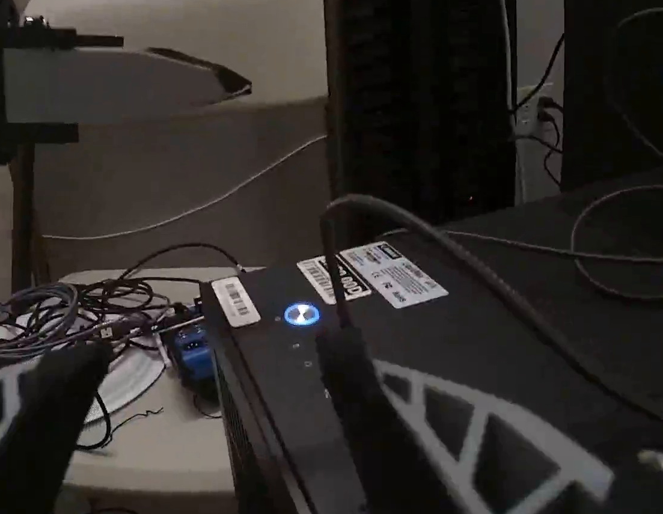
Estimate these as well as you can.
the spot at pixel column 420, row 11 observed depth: 102.0 cm.
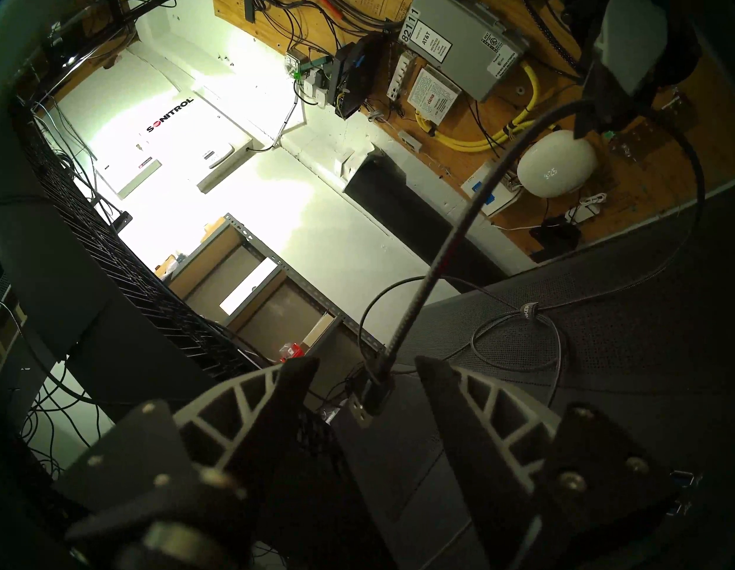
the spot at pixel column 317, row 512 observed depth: 34.9 cm.
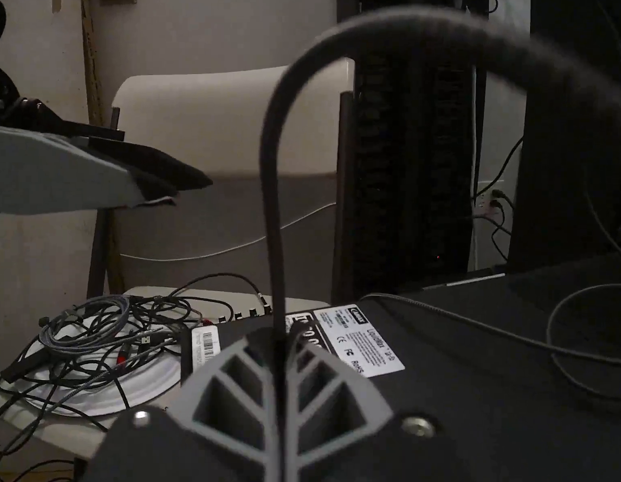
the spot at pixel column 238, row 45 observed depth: 91.8 cm.
